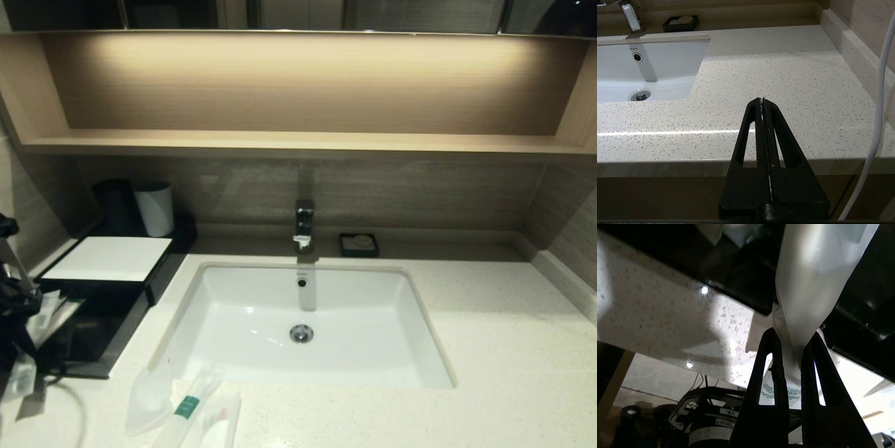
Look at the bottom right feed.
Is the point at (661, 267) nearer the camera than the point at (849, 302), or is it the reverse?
point at (661, 267)
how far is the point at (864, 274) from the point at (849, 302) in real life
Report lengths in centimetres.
2.2
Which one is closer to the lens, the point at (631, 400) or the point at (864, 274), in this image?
point at (864, 274)
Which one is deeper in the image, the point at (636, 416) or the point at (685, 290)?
point at (636, 416)
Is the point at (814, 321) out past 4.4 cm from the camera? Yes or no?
Yes.
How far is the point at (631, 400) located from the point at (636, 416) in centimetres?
14.6
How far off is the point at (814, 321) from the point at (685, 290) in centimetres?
8.7
